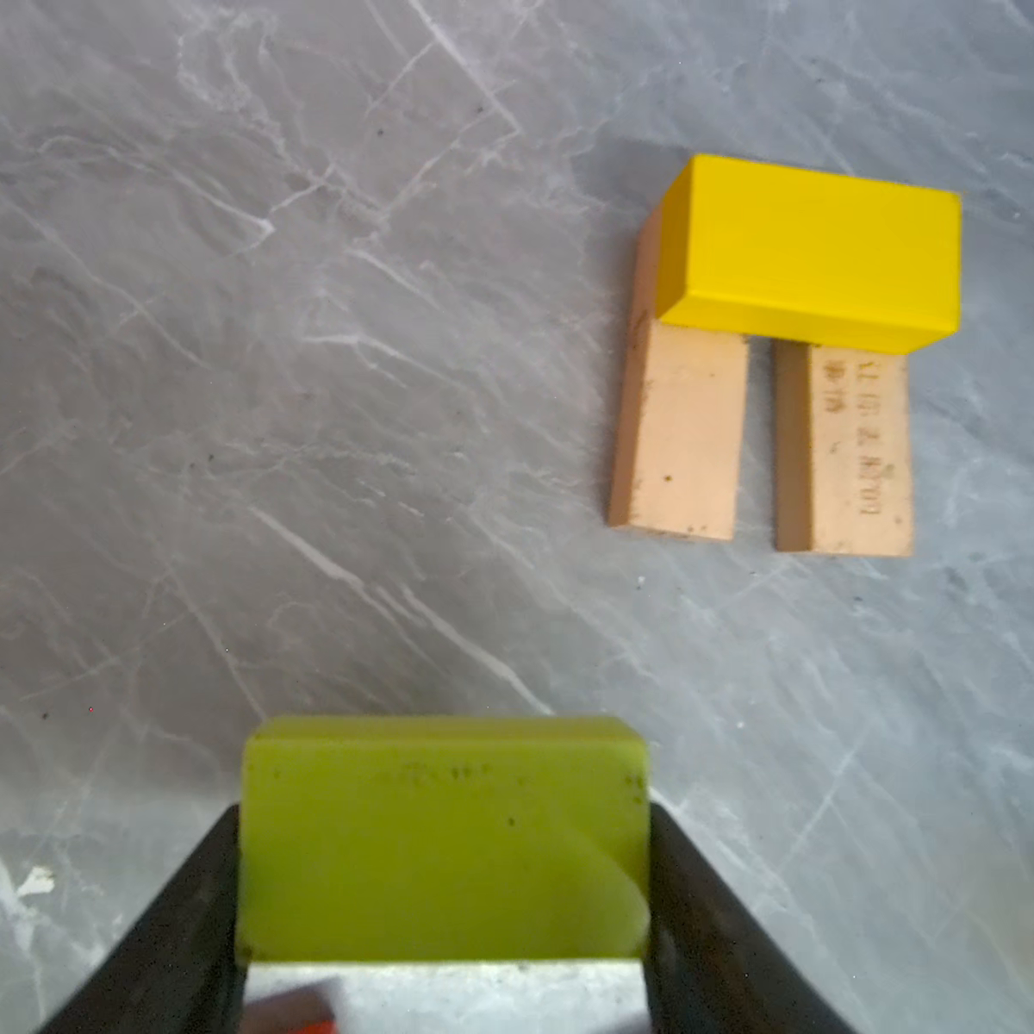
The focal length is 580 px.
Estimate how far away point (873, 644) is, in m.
0.147
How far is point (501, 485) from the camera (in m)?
0.145
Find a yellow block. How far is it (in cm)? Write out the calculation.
Pixel: (797, 252)
Endpoints: (662, 236), (959, 275)
Size in the image = √((959 - 662)² + (275 - 236)²) = 300 px
True size ≈ 6.3 cm
Depth = focal length × true size / size in the image = 580 × 6.3 / 300 = 12.2 cm
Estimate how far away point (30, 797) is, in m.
0.132
